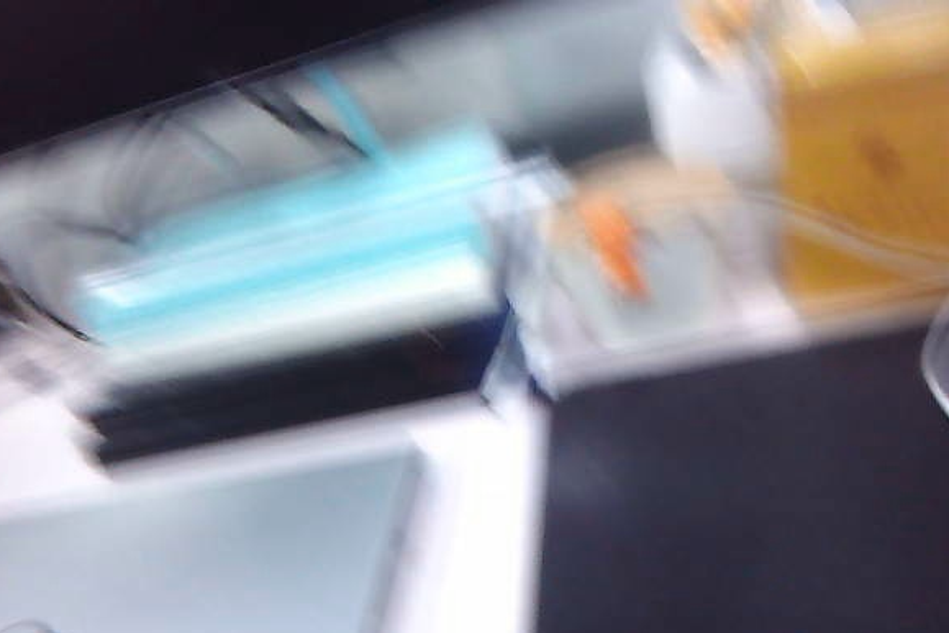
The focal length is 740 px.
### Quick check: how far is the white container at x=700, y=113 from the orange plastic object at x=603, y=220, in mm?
120 mm.

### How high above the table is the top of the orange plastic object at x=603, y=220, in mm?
92 mm.

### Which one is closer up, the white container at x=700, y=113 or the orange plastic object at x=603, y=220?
The orange plastic object.

